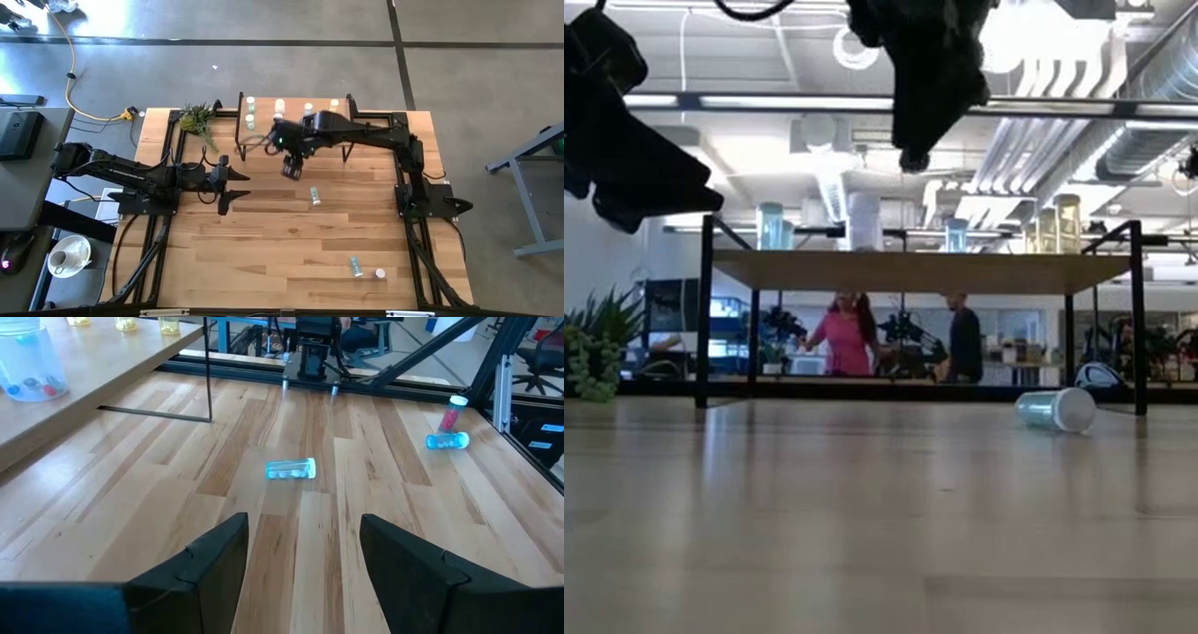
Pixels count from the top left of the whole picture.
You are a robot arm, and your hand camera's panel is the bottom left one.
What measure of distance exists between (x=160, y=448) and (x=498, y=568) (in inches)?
16.96

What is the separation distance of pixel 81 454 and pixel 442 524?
46.8cm

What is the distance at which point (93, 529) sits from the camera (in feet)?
0.931

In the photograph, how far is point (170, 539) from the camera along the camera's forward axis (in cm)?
28.2

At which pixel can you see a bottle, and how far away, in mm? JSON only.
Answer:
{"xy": [291, 468], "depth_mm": 372}

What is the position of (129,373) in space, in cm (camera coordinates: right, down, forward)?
(-13.0, -8.8, 23.9)

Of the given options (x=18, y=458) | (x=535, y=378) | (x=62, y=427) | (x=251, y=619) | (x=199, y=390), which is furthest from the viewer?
(x=535, y=378)

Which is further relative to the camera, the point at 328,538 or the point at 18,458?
the point at 328,538

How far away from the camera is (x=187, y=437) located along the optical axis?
1.422 ft

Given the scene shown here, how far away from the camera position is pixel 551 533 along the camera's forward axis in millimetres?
332

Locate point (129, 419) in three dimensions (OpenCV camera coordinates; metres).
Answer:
(-0.251, -0.095, 0.463)

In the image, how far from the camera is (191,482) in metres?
0.351

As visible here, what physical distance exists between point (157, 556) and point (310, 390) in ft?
1.562

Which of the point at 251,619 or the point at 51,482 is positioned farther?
the point at 51,482

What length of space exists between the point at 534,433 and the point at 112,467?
82.0 centimetres

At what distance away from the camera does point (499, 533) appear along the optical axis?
0.325 metres

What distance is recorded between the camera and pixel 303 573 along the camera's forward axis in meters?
0.265

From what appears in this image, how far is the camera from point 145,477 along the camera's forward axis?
1.159 feet
